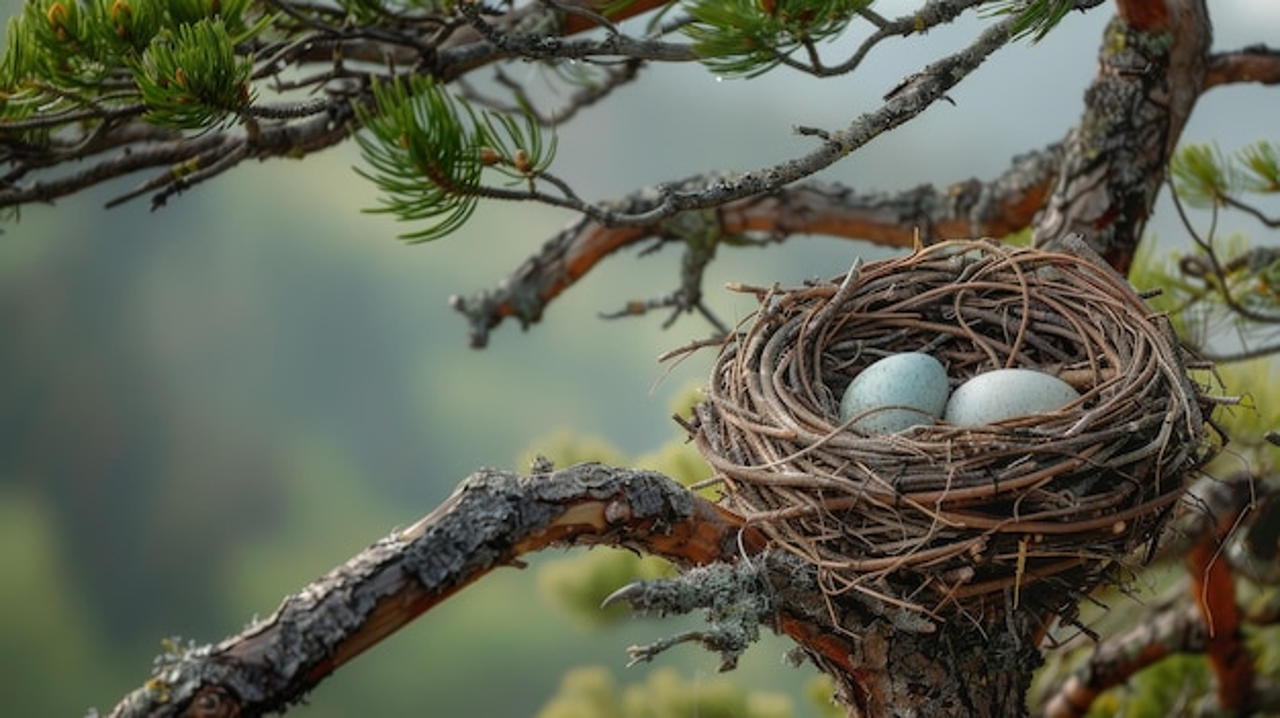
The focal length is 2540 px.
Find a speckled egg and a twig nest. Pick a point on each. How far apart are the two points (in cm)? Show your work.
Speckled egg: at (1007, 397), depth ≈ 60.7 cm
Twig nest: at (941, 469), depth ≈ 57.0 cm
Offset across the image ≈ 2.5 cm
Depth offset = 60.7 − 57.0 = 3.7 cm
Straight-line distance = √(offset across the image² + depth offset²) = √(2.5² + 3.7²) = 4.5 cm
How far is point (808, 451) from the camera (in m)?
0.574
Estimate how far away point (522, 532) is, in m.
0.525
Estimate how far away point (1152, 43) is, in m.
0.758
